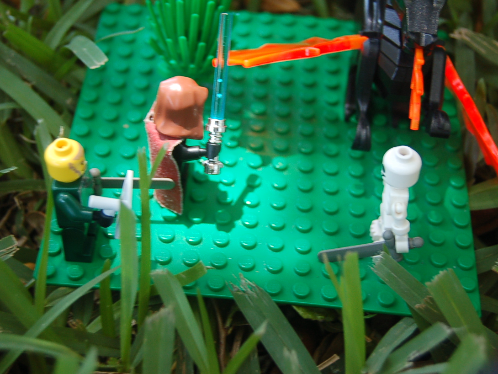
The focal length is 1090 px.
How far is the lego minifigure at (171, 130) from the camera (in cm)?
32.0
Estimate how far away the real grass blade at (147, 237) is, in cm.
29.5
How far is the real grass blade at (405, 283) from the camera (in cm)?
30.1
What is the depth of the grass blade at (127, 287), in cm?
28.1
